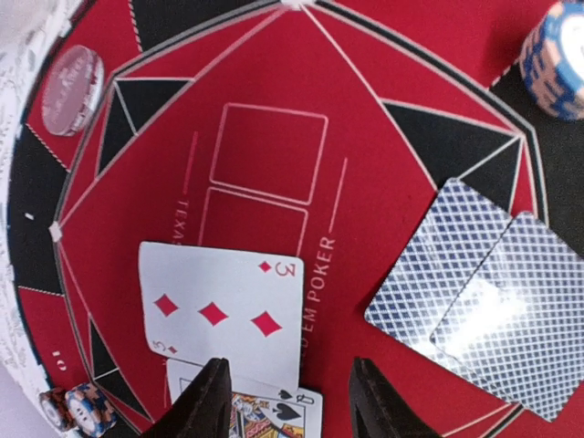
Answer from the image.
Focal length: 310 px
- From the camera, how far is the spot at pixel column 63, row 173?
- 166 mm.
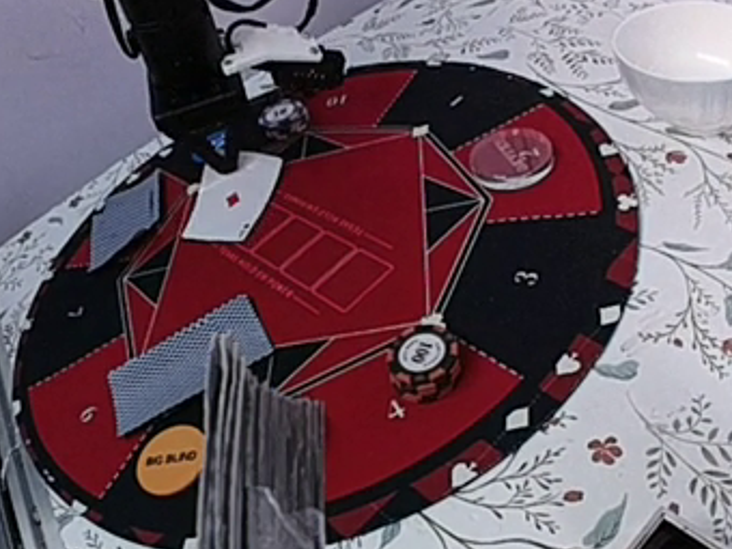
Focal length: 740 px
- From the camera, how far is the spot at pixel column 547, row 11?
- 668 mm.
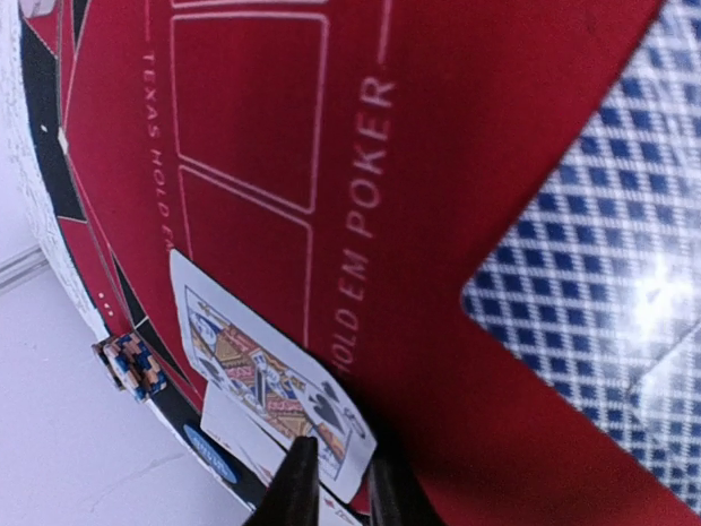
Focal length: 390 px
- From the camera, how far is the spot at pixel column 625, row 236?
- 38 mm.
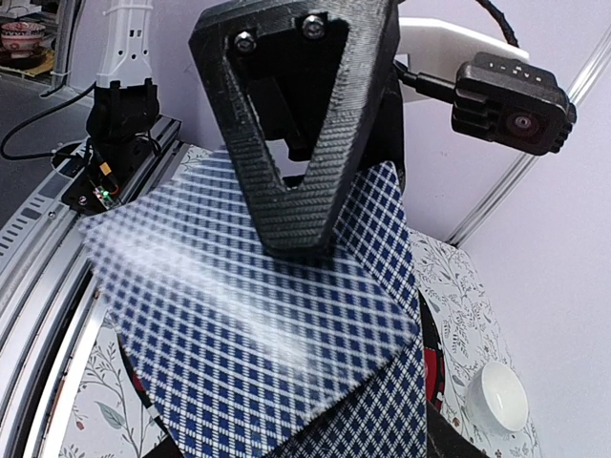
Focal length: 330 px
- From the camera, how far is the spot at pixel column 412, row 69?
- 121 mm.
